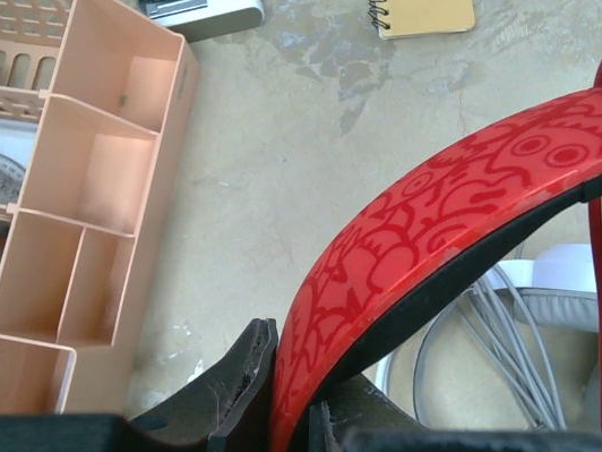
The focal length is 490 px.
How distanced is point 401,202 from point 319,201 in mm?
310

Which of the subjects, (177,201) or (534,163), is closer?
(534,163)

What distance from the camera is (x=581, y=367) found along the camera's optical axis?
34.4cm

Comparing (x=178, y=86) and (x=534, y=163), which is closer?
(x=534, y=163)

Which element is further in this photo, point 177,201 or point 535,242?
point 177,201

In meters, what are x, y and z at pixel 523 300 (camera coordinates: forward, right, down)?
(0.307, 0.144, 0.048)

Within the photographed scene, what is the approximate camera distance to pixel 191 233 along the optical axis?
0.40 metres

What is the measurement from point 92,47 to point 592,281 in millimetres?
378

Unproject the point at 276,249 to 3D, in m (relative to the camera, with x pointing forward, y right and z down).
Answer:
(0.389, -0.019, 0.019)

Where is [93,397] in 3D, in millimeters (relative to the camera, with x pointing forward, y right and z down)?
(323, -138, 114)

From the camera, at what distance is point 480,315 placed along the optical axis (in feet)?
1.09

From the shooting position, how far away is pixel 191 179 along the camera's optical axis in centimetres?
40.7

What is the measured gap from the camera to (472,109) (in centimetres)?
39.9

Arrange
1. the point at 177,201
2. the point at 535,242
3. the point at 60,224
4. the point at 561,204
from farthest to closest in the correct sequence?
the point at 177,201
the point at 535,242
the point at 60,224
the point at 561,204

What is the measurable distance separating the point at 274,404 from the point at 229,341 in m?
0.30

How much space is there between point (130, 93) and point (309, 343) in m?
0.40

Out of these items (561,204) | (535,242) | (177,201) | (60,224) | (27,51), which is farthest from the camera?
(27,51)

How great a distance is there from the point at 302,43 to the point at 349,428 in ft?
1.31

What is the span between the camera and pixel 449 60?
1.344ft

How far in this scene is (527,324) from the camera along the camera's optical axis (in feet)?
1.07

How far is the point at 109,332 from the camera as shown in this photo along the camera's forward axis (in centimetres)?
36.5

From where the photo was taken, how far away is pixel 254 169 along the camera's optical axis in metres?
0.41

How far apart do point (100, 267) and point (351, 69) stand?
257 millimetres
